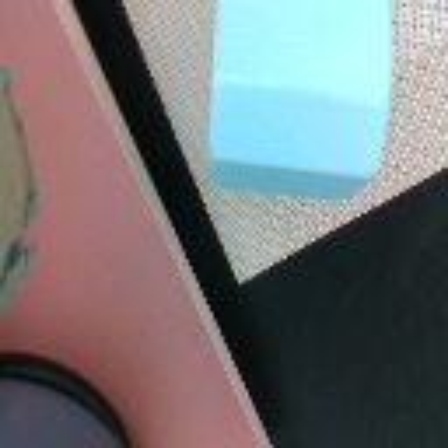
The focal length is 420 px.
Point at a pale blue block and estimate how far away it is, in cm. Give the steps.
Location: (299, 96)
Edges: (215, 92), (390, 101)
Apparent span = √((390 − 215)² + (101 − 92)²) = 175 px
Real span ≈ 4.5 cm
Depth = focal length × real span ÷ apparent span = 420 × 4.5 ÷ 175 = 10.8 cm
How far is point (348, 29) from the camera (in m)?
0.11
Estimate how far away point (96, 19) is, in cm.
16.4
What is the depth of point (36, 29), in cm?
13.7
